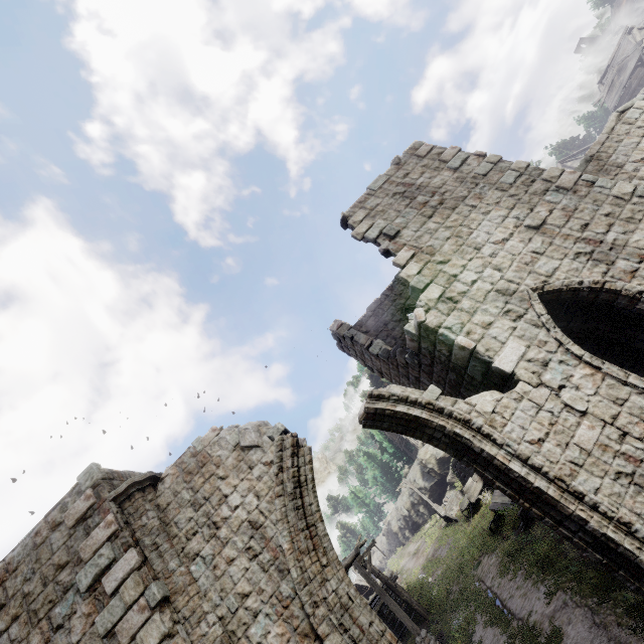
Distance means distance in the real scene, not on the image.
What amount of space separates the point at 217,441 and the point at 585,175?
11230 millimetres

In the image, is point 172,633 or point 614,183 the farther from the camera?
point 614,183

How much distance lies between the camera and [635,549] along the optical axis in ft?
15.0

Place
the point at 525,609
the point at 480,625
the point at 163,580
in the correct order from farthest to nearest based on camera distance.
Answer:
1. the point at 480,625
2. the point at 525,609
3. the point at 163,580

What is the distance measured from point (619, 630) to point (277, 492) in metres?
8.14

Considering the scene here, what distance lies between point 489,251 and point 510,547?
13.9 meters

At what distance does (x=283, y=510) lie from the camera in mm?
5895

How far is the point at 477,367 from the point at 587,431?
208 cm

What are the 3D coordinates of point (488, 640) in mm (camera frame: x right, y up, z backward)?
(5738, -10972, -11094)

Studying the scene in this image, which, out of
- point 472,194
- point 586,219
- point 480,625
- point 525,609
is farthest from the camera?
point 480,625

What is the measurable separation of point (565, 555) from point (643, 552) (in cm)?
825

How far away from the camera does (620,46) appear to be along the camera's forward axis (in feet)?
104

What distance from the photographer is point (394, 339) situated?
13477 millimetres

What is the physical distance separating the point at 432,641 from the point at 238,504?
13207mm

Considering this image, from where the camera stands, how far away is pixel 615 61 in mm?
32344

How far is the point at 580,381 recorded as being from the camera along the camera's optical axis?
5949mm

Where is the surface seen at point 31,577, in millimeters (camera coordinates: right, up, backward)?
(-5614, -4933, -6227)

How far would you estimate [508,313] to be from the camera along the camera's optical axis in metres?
6.98

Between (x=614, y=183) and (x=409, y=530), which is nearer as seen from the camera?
(x=614, y=183)

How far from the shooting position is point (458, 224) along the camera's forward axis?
8609mm

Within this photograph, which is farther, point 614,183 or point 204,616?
point 614,183

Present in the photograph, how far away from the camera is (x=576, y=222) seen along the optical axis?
774 cm

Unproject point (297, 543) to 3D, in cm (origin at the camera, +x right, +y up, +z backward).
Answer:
(-43, -389, -564)
